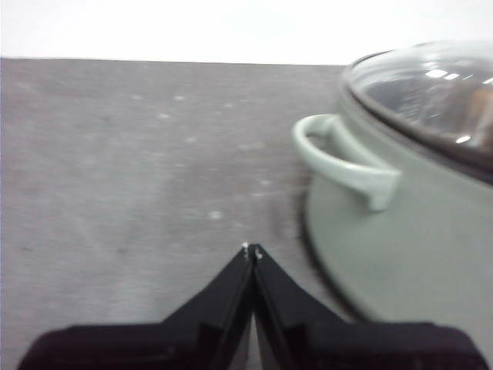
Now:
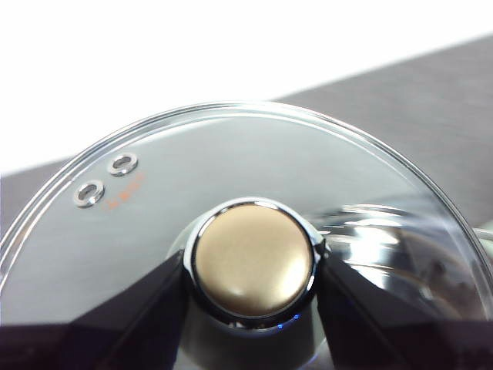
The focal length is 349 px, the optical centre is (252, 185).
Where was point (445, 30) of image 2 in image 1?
out of view
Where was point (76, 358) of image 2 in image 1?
on the gripper
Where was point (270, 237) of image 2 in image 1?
out of view
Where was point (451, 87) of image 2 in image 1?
out of view
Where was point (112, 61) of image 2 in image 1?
out of view
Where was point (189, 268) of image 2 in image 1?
moved
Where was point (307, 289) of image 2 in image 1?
moved
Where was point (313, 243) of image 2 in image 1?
moved
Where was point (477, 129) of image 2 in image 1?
out of view
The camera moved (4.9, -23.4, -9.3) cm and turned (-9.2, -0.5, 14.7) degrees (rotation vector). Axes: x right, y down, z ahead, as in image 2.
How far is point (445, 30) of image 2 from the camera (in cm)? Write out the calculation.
Same point in image 1: out of view, so can't triangulate
Depth by eye ≈ 83.8 cm
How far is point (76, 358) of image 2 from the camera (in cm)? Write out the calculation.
Same point in image 1: it moves with the camera, so can't triangulate
Depth by eye ≈ 5.8 cm
